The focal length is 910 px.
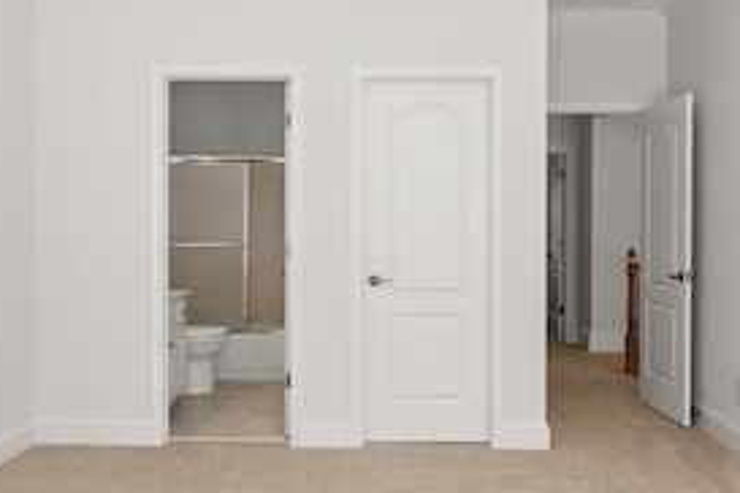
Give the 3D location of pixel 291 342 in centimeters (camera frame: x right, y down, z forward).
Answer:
(-42, 52, 497)

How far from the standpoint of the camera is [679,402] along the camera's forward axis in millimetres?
5371

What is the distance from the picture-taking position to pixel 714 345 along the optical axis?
5.14 meters

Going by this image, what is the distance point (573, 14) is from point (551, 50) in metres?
0.29

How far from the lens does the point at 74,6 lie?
499 centimetres

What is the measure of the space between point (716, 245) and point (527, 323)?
1217mm

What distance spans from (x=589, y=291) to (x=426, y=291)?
4.14 metres

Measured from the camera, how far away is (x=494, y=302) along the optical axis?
4.89 meters

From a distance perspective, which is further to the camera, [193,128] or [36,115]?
[193,128]

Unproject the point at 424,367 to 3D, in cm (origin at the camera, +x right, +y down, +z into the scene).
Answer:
(31, 66, 500)

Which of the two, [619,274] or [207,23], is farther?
[619,274]

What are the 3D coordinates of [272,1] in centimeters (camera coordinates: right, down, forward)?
(-52, -133, 493)

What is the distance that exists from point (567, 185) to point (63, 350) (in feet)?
19.4

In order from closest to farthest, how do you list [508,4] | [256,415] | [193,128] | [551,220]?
[508,4] < [256,415] < [193,128] < [551,220]

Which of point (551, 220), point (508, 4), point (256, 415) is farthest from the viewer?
point (551, 220)

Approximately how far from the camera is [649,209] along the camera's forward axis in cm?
589

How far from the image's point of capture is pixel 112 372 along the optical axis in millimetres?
4993

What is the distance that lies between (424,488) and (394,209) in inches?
61.0

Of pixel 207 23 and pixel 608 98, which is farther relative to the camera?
pixel 608 98

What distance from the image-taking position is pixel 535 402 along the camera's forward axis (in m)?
4.89

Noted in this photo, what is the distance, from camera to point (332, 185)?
16.2ft

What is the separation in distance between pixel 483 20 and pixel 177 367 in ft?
10.5

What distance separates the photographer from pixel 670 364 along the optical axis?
553cm
